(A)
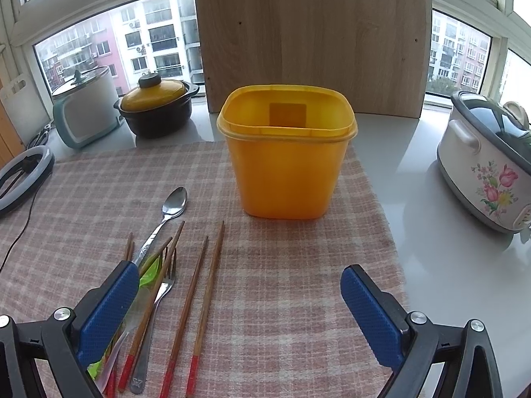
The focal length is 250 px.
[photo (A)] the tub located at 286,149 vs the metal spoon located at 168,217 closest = The tub
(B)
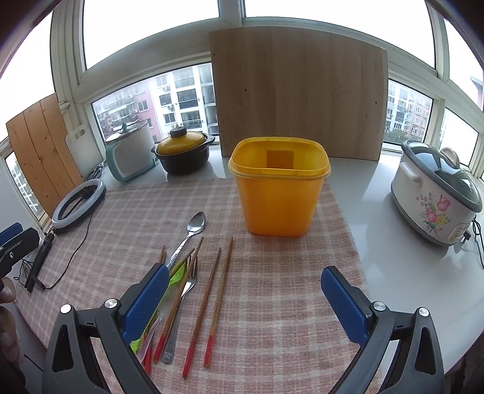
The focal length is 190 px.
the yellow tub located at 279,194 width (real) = 12.1 cm
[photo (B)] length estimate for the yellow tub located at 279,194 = 17.4 cm
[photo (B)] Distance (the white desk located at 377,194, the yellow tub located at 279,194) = 33.6 cm
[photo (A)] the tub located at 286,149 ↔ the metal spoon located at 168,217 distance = 19.8 cm
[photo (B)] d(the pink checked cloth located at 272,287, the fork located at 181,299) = 14.0 cm
